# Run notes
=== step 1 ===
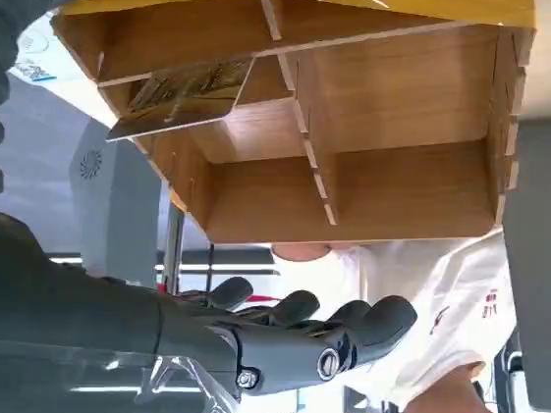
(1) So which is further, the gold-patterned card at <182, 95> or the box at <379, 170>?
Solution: the box
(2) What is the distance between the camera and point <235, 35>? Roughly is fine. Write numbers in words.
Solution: eight inches
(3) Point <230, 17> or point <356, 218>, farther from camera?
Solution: point <356, 218>
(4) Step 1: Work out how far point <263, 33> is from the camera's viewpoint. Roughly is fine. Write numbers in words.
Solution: seven inches
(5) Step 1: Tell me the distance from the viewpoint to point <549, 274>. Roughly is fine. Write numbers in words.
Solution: twelve inches
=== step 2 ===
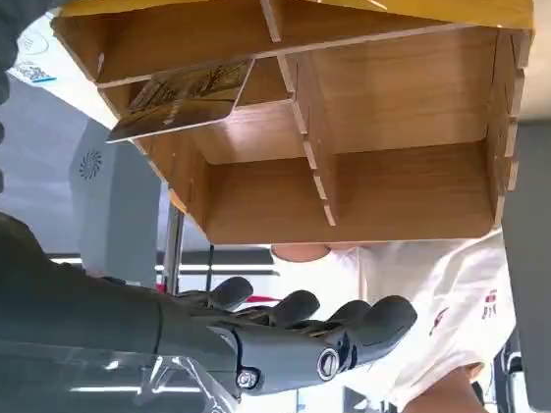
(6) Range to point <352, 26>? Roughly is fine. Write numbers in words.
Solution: seven inches
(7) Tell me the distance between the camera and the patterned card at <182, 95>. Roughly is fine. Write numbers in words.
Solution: seven inches
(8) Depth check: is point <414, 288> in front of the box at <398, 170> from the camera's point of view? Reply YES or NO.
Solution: NO
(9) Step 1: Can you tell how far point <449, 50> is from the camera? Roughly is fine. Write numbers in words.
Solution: nine inches
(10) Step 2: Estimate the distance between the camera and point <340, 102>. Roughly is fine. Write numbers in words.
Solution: ten inches
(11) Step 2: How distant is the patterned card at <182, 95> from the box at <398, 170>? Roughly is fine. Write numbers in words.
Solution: six inches
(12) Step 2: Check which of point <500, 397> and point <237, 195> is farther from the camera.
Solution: point <500, 397>
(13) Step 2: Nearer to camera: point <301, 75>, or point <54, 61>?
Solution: point <301, 75>
